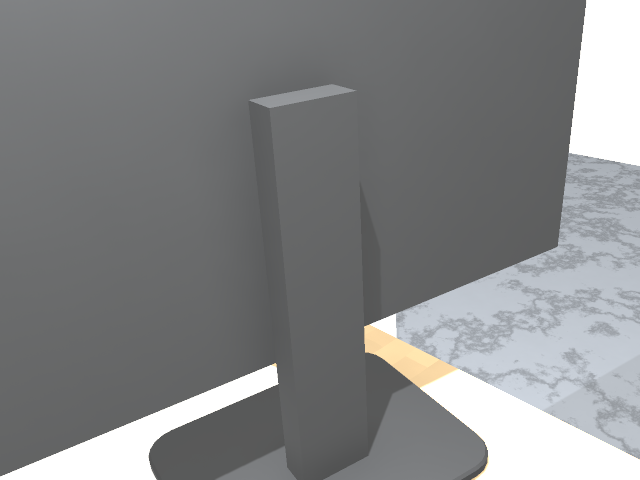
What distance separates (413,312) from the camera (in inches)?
88.12

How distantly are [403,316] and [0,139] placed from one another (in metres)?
2.005

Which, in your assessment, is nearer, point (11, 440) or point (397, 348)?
point (11, 440)

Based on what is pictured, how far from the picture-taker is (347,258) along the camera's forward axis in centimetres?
39.0

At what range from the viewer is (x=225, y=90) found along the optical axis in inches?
13.31

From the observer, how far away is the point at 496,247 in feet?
1.663

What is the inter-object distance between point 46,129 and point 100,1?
64mm

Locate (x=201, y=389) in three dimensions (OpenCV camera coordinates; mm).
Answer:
(-75, 94, 398)

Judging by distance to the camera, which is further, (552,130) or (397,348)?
(397,348)

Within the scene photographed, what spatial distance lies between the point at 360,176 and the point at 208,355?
0.149m

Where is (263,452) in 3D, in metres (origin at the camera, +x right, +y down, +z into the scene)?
(-0.043, 0.161, 0.477)

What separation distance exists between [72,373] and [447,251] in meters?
0.274

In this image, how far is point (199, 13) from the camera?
317 millimetres

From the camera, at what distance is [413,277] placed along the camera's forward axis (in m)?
0.467

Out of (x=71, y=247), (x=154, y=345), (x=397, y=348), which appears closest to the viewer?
(x=71, y=247)

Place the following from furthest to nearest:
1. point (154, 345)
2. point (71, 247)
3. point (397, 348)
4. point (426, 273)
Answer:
point (397, 348) → point (426, 273) → point (154, 345) → point (71, 247)

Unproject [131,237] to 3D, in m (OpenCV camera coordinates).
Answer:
(-0.101, -0.001, 0.338)

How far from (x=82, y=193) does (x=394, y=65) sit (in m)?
0.201

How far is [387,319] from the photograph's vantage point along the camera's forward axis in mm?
1829

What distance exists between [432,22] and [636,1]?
3335mm

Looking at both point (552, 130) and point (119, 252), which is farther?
point (552, 130)

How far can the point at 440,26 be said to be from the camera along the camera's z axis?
401mm

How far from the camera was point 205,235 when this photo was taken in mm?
362
